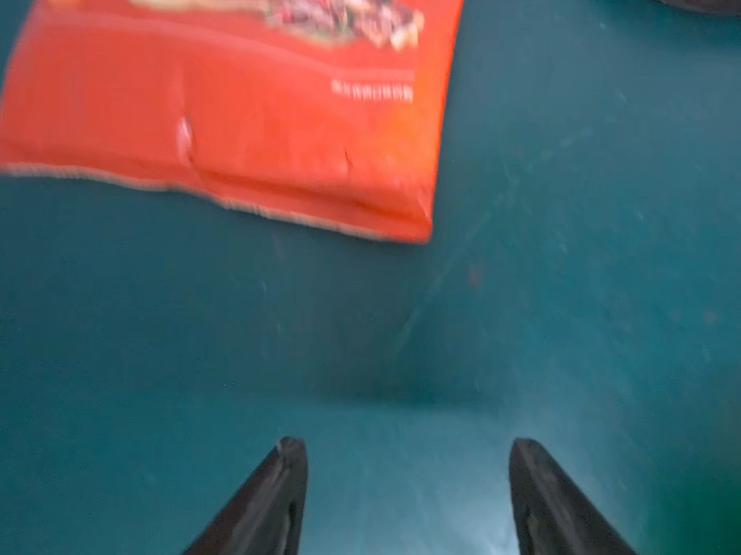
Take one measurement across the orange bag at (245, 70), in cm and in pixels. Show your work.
Physical size ≈ 18.1 cm
Opposite edges: (18, 39), (444, 98)
Size in the image = √((444 − 18)² + (98 − 39)²) = 430 px
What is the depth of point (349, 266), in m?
0.15
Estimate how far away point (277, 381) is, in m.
0.15
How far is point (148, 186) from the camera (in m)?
0.16
